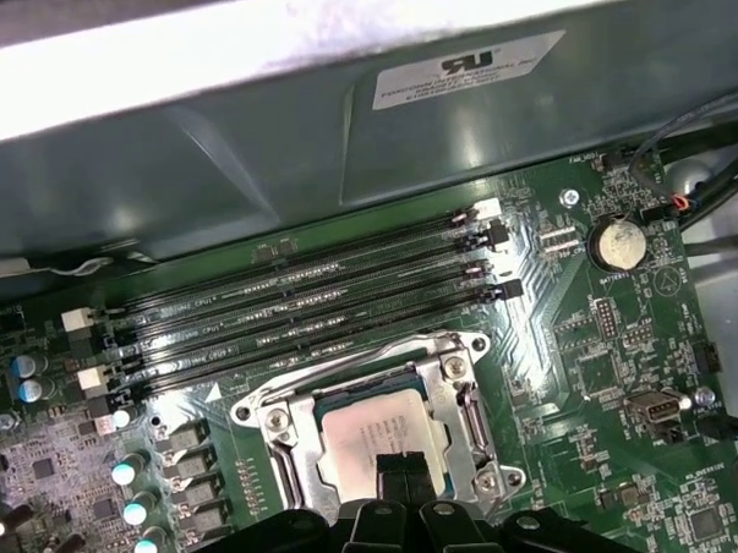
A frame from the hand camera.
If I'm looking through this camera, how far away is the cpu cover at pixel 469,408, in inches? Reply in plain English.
In this image, the depth of the cpu cover at pixel 469,408 is roughly 7.2 inches.

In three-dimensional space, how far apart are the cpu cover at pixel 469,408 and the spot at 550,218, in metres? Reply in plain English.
The Euclidean distance from the cpu cover at pixel 469,408 to the spot at 550,218 measures 0.082 metres.

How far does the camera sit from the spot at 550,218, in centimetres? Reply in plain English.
From the lens, the spot at 550,218 is about 19.5 centimetres away.

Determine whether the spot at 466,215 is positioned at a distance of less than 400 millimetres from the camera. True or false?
true

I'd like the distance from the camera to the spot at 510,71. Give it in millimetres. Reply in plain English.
The spot at 510,71 has a depth from the camera of 85 millimetres.

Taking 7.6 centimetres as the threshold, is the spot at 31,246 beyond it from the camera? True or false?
true

